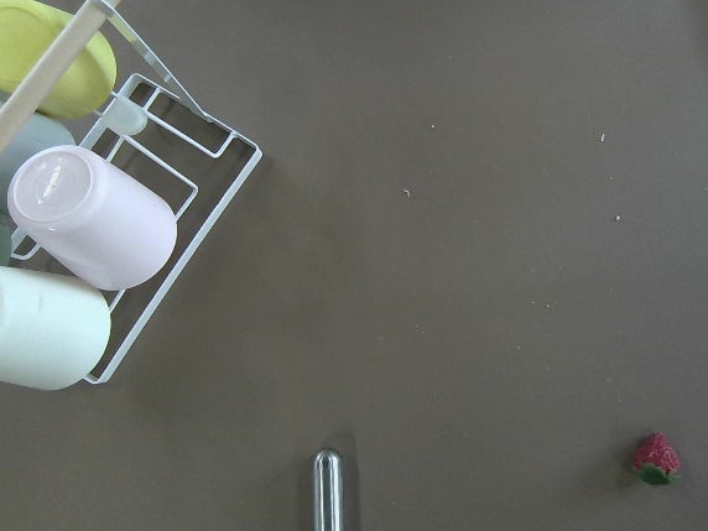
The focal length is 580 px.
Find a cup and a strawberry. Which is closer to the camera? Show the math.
Cup: pixel (53, 315), depth ≈ 33.6 cm
Strawberry: pixel (656, 462), depth ≈ 42.4 cm
Depths: 33.6 < 42.4
Closer to the camera: cup
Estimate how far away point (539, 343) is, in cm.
46.2
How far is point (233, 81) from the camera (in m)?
0.504
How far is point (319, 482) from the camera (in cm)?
43.0
